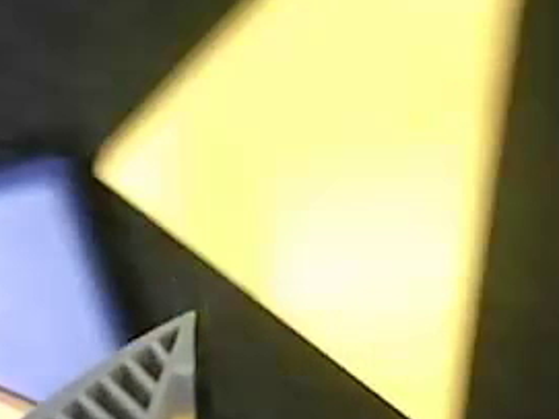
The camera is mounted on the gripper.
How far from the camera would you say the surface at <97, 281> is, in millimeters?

About 128 millimeters

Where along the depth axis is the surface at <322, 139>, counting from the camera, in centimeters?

About 12.1 centimeters

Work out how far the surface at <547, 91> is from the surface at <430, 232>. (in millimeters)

About 24 millimeters

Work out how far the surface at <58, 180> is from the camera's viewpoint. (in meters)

About 0.121 meters

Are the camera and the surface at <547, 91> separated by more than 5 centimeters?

Yes

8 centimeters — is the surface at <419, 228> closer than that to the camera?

No

